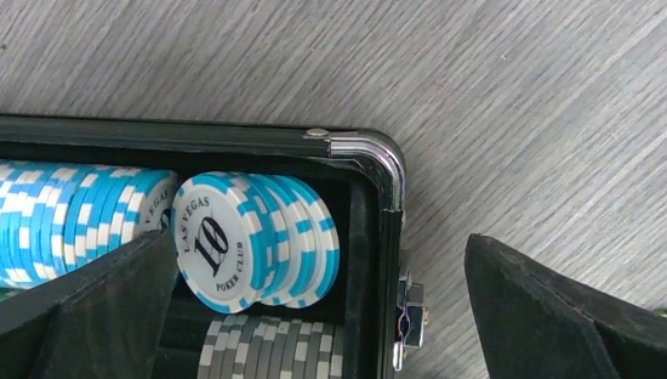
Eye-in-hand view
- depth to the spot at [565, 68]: 15cm.
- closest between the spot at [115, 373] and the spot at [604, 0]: The spot at [115, 373].
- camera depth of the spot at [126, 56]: 17cm.
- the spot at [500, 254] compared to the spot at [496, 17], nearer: The spot at [500, 254].
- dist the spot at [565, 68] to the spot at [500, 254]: 7cm.
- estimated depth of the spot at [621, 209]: 16cm.
